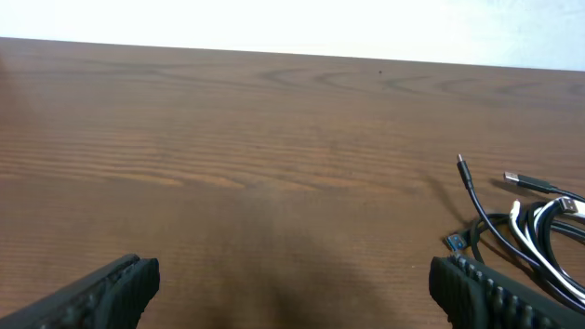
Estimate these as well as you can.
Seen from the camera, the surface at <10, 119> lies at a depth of 376 mm.
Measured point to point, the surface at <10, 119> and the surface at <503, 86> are 725 mm apart.
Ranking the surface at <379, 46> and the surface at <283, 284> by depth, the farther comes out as the surface at <379, 46>.
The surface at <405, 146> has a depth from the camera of 367 mm.
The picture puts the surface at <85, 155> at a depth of 330 mm.
